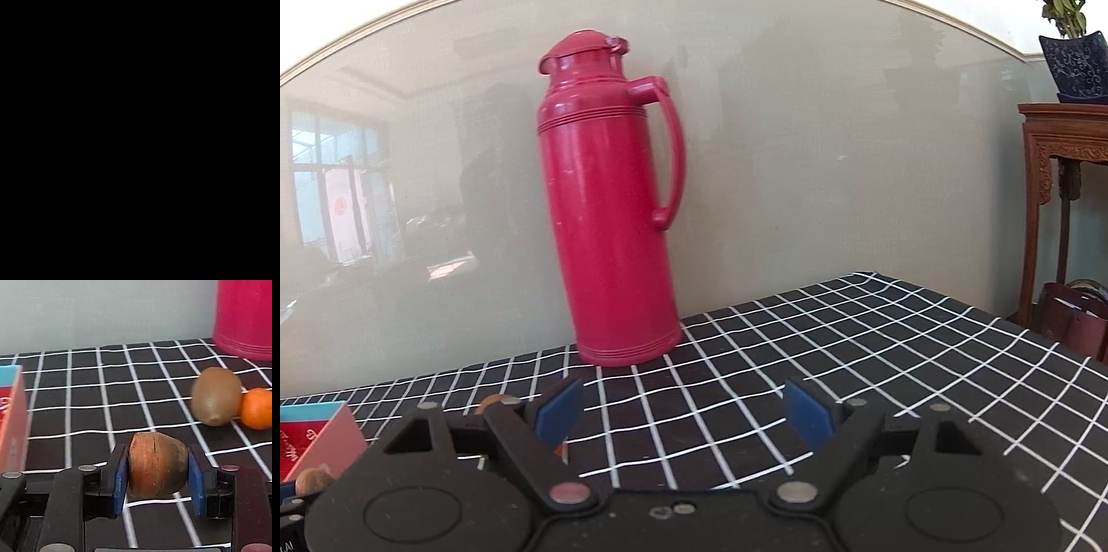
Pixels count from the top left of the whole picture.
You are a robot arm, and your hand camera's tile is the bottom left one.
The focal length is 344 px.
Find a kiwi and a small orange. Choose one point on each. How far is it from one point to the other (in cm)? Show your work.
Kiwi: pixel (215, 396), depth ≈ 30.0 cm
Small orange: pixel (259, 407), depth ≈ 29.8 cm
Gap across the image ≈ 4.1 cm
Depth gap = 30.0 − 29.8 = 0.2 cm
Distance = √(gap across the image² + depth gap²) = √(4.1² + 0.2²) = 4.1 cm
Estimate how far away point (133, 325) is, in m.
0.523
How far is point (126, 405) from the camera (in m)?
0.346
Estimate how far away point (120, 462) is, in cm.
11.5
